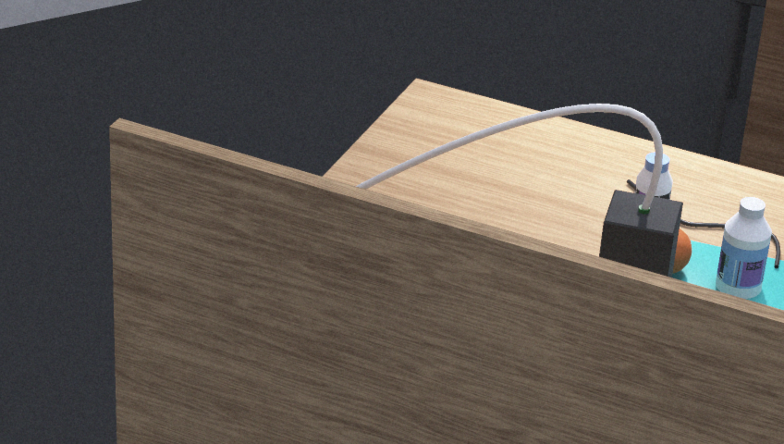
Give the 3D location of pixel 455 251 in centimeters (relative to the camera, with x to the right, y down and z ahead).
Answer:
(6.2, 2.9, 204.9)

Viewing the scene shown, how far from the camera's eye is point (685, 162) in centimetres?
280.9

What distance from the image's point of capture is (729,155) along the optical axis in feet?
15.024

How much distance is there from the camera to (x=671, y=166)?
2.797 meters

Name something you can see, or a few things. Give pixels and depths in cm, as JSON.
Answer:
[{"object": "bottle", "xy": [744, 251], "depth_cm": 250.4}]

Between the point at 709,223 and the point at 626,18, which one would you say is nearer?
the point at 709,223

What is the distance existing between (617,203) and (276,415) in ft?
1.619

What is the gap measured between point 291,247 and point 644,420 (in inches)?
15.72

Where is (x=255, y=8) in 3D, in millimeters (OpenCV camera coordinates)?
(-330, -516, 5044)

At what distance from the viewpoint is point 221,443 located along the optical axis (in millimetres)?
2317

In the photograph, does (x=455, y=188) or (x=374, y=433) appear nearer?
(x=374, y=433)

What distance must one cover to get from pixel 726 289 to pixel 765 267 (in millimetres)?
54

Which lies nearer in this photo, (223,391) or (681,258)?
(223,391)

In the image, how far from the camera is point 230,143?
4.508 m

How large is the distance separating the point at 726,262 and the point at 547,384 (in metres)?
0.524

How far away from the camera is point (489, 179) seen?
274.4 cm

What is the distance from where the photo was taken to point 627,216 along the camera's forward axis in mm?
2429

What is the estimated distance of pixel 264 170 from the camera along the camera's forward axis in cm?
210.3
